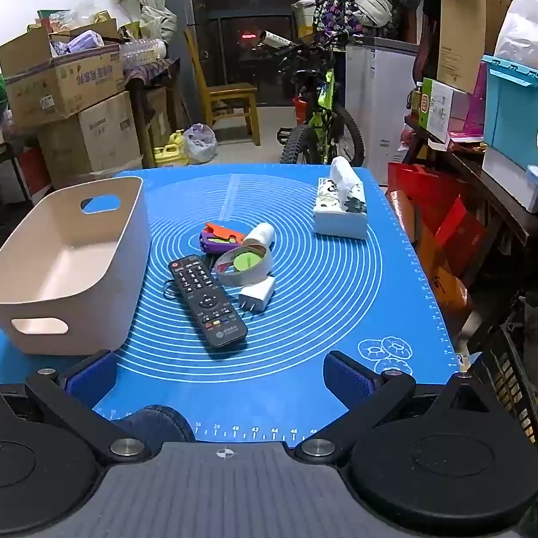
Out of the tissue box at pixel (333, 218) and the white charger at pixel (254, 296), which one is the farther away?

the tissue box

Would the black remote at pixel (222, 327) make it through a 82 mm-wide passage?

yes

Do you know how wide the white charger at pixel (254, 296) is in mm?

about 37 mm

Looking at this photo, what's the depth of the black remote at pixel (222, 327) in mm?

about 381 mm

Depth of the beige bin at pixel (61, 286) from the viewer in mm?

about 498 mm

